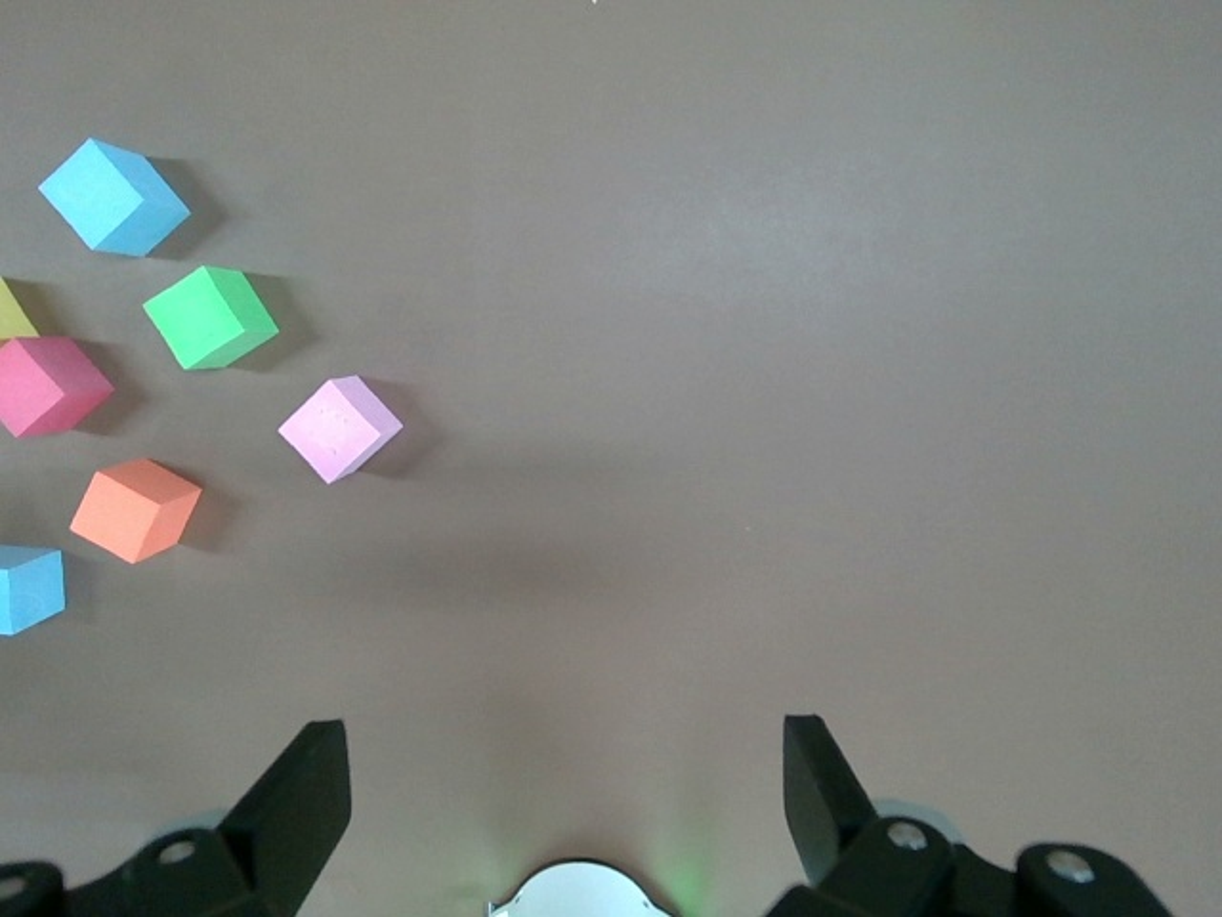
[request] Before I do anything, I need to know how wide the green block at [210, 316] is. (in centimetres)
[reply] 8.1cm
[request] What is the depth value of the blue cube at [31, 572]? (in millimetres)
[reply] 648mm
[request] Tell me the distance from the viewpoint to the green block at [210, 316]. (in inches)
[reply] 22.7in
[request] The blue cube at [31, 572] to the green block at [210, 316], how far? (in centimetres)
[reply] 29.9cm
